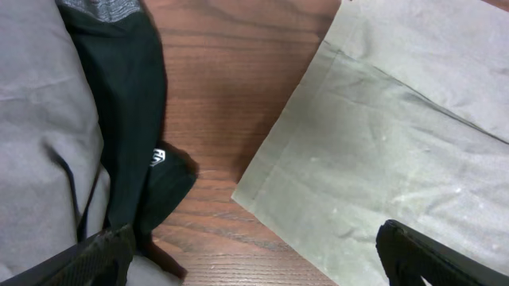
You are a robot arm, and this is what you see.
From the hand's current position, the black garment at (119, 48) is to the left.
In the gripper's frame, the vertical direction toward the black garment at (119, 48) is up.
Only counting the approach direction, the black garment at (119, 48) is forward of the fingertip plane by 18 cm.
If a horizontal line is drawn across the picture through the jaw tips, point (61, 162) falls above it.
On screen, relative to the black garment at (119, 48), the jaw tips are lower.
